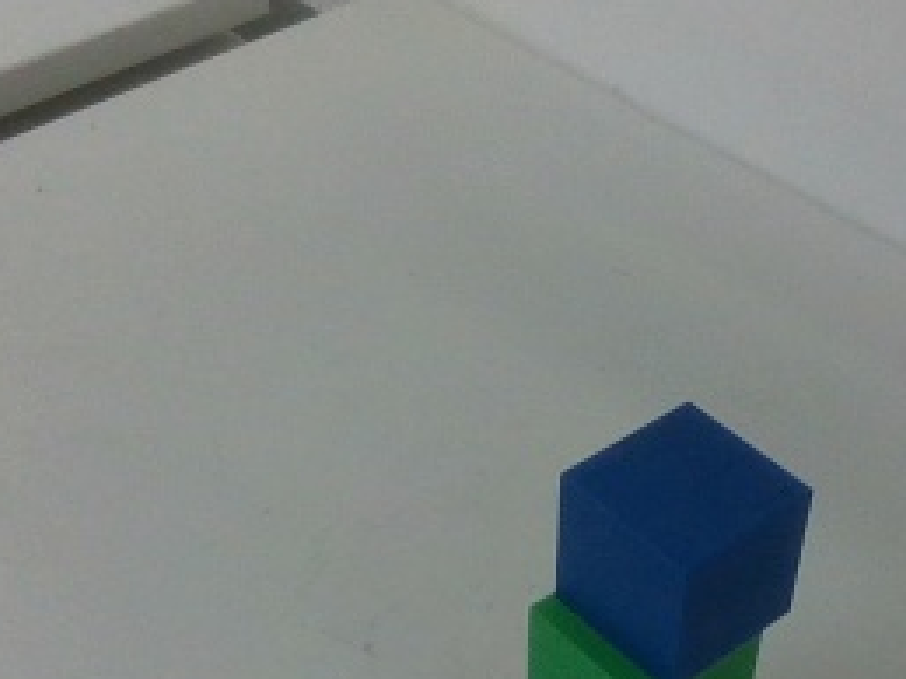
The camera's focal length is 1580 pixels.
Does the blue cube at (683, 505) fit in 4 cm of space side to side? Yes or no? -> No
